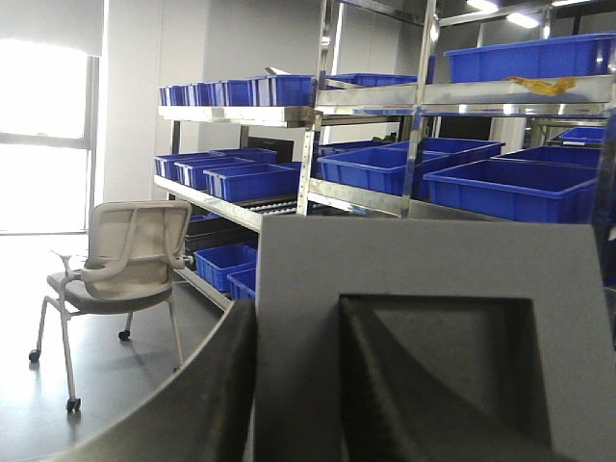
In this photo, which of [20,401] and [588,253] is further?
[20,401]

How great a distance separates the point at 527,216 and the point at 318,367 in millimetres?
1408

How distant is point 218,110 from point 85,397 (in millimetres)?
1653

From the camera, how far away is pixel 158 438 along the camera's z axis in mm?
64

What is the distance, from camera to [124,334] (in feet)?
8.62

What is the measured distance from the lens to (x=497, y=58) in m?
1.44

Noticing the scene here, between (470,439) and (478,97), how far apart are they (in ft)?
5.21

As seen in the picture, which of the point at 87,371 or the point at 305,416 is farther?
the point at 87,371

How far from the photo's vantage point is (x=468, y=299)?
118 mm

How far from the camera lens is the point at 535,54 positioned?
133.9cm

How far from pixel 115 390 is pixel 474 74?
193.6 cm

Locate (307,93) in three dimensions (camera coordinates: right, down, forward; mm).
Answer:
(52, -566, 2325)

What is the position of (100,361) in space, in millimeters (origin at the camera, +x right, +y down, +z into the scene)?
(-967, 747, 2370)

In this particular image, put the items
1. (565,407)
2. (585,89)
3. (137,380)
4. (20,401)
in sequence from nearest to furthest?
(565,407), (585,89), (20,401), (137,380)

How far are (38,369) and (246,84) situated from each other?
1.72 meters

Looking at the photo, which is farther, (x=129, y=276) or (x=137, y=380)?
(x=137, y=380)

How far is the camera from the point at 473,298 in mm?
118

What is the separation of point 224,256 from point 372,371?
10.433 ft

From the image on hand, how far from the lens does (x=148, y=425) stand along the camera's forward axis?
67mm

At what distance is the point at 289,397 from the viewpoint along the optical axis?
10.6 centimetres

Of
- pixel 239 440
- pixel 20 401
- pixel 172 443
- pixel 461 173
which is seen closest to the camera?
pixel 172 443

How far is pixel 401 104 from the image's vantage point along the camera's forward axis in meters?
1.79

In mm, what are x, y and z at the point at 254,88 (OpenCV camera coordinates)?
(-219, -633, 2478)
